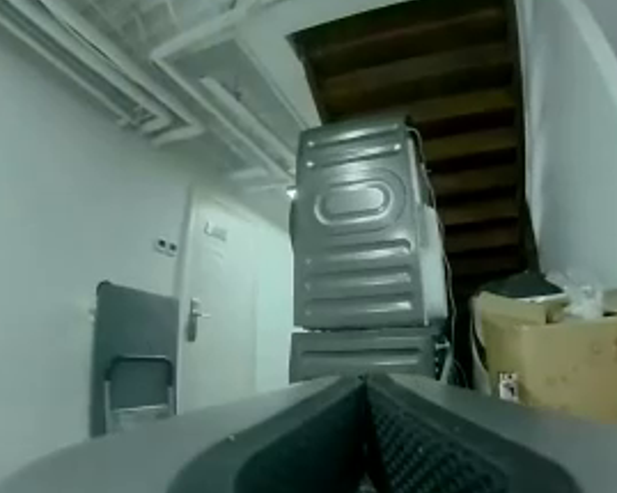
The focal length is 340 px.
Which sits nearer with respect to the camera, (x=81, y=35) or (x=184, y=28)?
(x=81, y=35)

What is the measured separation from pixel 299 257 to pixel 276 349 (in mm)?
2669

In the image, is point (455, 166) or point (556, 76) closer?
point (556, 76)

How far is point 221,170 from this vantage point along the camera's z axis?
3250 mm

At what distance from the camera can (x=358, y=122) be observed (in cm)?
134.2

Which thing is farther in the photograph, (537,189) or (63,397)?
(537,189)

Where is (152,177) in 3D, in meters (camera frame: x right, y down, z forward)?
(-1.167, -0.490, 2.470)

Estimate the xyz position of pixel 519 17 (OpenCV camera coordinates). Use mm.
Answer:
(1111, -1231, 1392)

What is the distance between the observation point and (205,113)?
239.1 centimetres

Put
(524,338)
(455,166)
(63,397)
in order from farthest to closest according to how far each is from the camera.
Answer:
(455,166), (63,397), (524,338)

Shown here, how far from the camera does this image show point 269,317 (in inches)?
145.68

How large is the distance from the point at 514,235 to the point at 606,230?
4.062 feet

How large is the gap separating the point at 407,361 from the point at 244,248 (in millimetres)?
2605

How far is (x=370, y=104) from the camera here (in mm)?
2007

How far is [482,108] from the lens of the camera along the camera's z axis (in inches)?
69.37

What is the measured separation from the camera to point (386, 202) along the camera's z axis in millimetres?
1214

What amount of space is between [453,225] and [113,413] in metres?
2.50

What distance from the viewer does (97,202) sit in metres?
2.04

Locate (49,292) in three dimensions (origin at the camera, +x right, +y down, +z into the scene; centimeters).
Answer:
(-141.0, 27.3, 170.3)

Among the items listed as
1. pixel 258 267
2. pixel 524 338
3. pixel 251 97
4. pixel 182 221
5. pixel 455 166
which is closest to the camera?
pixel 524 338

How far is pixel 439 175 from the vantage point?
2.23m

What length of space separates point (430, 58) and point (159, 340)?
242.7 centimetres

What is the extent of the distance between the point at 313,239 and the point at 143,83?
1507 mm
